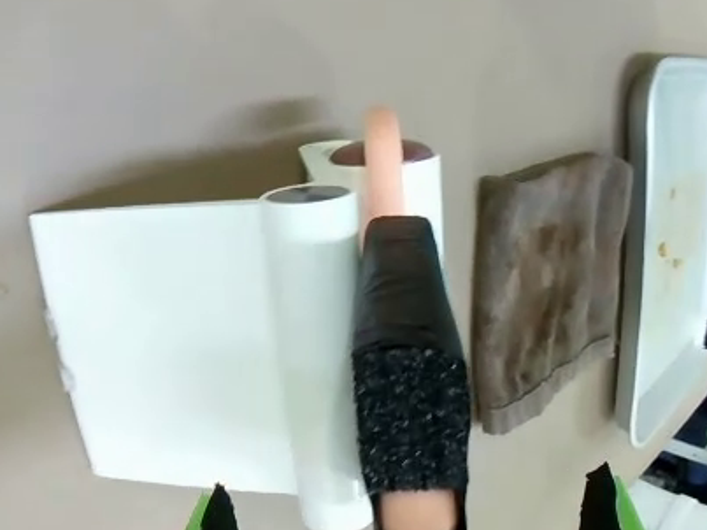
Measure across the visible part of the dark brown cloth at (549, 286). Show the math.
Actual span ≈ 16.5 cm
Opposite edges: (543, 409), (556, 160)
Span in pixels = √((556 - 543)² + (409 - 160)²) = 249 px
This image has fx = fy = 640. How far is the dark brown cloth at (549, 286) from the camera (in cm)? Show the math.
Distance = focal length × actual span / span in pixels = 640 × 16.5 / 249 = 42.4 cm
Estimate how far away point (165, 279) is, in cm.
19.1
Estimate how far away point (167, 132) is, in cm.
22.4
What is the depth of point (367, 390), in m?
0.112
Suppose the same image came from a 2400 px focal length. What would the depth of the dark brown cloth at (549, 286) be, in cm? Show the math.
Distance = focal length × actual span / span in pixels = 2400 × 16.5 / 249 = 159.0 cm
